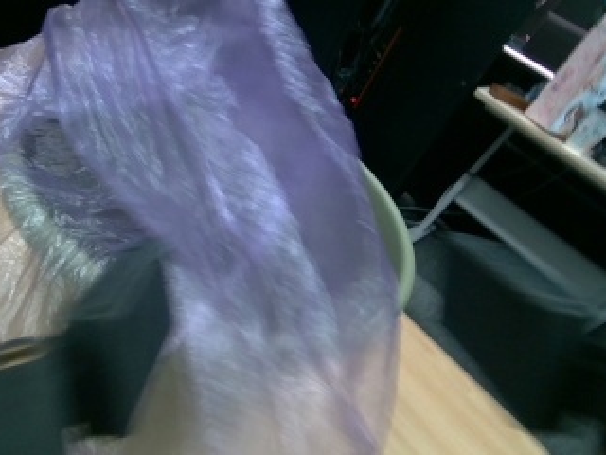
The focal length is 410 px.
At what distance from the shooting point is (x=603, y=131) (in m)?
1.272

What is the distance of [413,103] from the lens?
174.5cm

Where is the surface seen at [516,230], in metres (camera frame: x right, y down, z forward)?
(0.917, 0.013, 1.857)

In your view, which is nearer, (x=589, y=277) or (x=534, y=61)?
(x=534, y=61)

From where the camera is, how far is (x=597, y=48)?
1.233 m

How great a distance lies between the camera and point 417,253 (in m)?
1.923

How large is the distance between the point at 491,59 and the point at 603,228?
0.863 meters

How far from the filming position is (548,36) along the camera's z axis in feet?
5.026

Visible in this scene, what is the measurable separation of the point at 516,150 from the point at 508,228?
33.5cm

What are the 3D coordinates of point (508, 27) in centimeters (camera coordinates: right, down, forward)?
(68.6, -67.2, 143.5)

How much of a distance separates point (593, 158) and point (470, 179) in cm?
54.2

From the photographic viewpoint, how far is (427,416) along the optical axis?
421 millimetres

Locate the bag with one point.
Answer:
(230, 190)

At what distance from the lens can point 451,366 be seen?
49.1 centimetres

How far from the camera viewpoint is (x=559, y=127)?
4.332 feet

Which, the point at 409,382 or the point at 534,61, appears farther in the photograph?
the point at 534,61

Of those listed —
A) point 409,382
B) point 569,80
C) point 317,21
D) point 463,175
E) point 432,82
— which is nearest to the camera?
point 409,382

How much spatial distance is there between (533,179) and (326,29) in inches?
42.35
